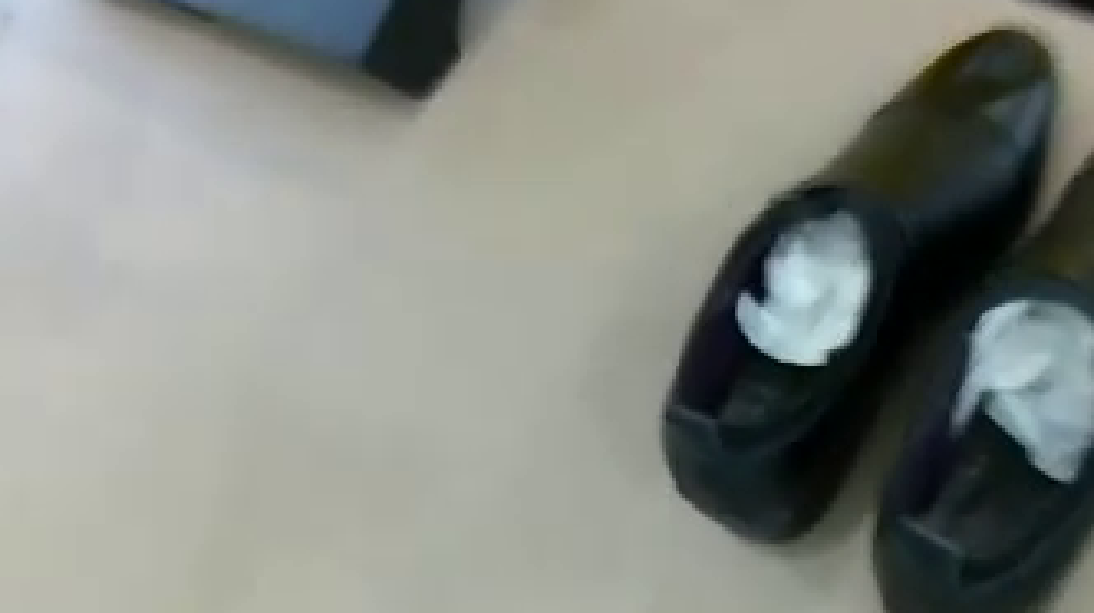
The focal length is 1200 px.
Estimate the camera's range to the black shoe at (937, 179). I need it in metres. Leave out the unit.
0.467
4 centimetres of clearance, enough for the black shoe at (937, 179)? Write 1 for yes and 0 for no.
0
